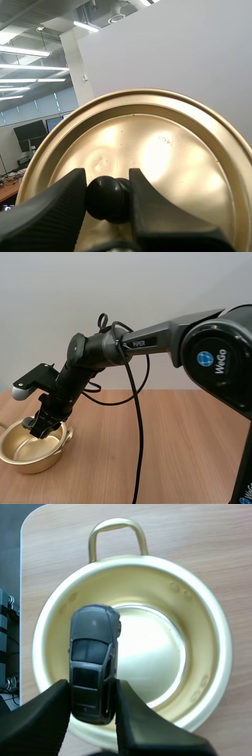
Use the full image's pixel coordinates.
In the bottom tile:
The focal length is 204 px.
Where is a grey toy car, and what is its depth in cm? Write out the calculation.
Location: (92, 651)
Opposite edges: (90, 723), (97, 604)
Span in the image = sqrt((97 - 90)^2 + (723 - 604)^2) = 119 px
Physical span: about 6.4 cm
Distance from the camera = focal length * physical span / span in the image = 204 * 6.4 / 119 = 11.0 cm
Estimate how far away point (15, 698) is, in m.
0.864
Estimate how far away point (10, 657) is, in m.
0.921
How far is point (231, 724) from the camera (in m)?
0.204
